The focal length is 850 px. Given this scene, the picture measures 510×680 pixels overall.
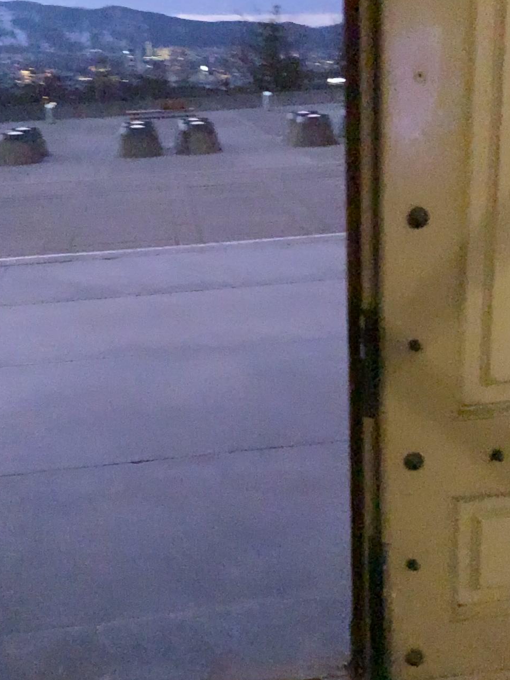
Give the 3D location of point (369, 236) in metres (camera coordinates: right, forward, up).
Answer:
(0.23, 1.67, 0.20)

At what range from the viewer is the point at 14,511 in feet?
10.1

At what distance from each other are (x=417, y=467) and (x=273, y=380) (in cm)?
238

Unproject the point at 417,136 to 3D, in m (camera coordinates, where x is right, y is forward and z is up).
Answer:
(0.31, 1.59, 0.38)

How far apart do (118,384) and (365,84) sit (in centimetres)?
289

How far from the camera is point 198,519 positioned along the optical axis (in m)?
2.94

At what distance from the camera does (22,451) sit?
11.7 feet

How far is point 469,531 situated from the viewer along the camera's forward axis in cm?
189

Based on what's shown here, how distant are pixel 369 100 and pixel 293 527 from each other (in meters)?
1.64

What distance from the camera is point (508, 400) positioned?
1.80 m

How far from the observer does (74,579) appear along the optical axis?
2.62 metres

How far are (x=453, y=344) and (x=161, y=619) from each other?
1220 millimetres

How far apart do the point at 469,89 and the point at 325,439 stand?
2.10 metres

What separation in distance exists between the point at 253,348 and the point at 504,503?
2.84m

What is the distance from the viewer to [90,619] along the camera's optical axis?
2.41 meters

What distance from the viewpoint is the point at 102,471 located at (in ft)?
11.0

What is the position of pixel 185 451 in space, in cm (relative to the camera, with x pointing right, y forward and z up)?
(-29, 349, -46)

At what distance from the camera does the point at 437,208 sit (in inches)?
65.1
